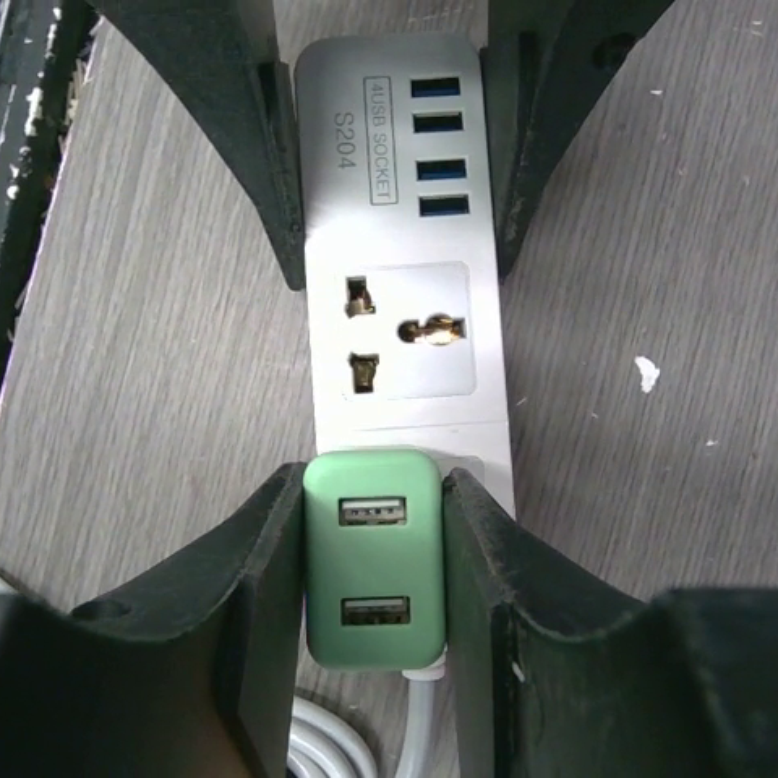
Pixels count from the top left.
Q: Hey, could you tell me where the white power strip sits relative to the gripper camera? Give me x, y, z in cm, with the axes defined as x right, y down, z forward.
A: 0.5, -1.6, 17.9
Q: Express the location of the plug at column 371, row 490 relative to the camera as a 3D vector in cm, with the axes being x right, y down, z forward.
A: -0.2, 1.7, 12.7
